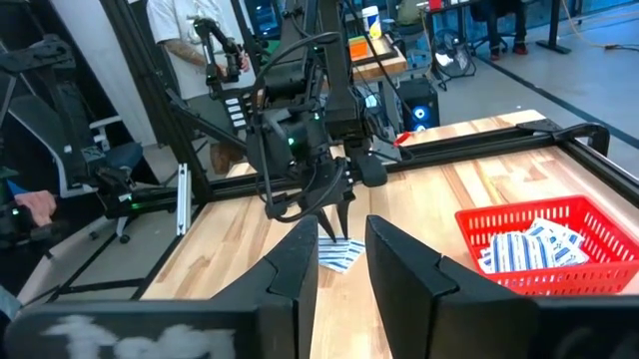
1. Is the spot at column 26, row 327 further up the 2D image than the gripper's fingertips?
no
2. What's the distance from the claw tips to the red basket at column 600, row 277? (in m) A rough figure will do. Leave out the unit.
0.35
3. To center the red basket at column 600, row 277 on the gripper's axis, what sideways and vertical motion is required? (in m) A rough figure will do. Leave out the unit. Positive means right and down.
[0.27, 0.15]
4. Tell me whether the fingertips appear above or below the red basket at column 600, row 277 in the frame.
above
